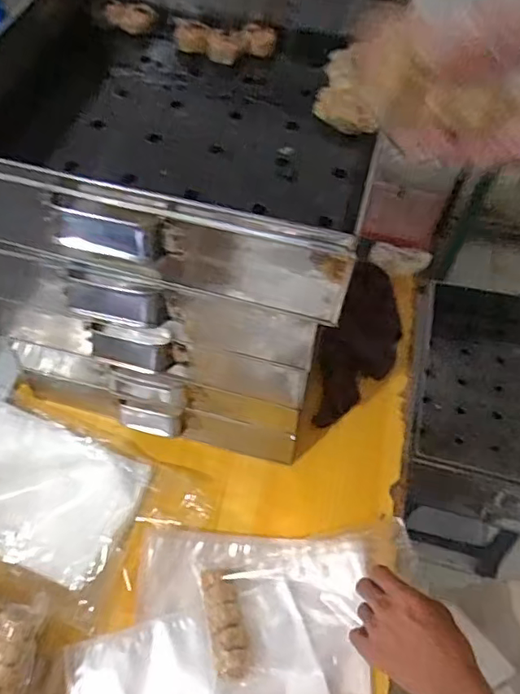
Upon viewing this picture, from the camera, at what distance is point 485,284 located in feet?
7.385

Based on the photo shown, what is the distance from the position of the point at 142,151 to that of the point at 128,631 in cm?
53.3

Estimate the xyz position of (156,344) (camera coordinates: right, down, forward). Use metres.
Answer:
(-0.110, -0.002, 0.568)

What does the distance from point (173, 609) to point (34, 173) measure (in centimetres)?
50.0

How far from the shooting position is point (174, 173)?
0.549 meters

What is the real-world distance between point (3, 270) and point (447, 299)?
35.58 inches

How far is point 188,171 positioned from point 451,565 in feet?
4.099

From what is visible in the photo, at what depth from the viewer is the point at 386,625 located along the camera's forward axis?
51.0 centimetres

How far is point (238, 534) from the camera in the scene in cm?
70.1

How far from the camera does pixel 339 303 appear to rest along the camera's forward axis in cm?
46.4

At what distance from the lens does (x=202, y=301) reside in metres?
0.509

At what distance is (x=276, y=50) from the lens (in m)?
0.673

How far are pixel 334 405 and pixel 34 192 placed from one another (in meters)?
0.505

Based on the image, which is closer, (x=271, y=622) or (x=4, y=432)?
(x=271, y=622)

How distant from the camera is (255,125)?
60.0cm

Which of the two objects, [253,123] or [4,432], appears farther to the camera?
[4,432]

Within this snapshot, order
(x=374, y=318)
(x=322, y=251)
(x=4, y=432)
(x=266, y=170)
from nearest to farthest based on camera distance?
1. (x=322, y=251)
2. (x=266, y=170)
3. (x=4, y=432)
4. (x=374, y=318)

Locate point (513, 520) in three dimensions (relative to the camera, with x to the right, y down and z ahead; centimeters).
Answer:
(42.7, 29.7, 96.6)

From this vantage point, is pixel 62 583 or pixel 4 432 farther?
pixel 4 432

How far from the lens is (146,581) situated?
0.647 meters

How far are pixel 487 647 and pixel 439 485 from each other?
310 mm

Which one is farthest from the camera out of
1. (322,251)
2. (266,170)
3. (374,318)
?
(374,318)

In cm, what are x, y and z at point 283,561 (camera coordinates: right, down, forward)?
(2.6, 25.6, 65.0)
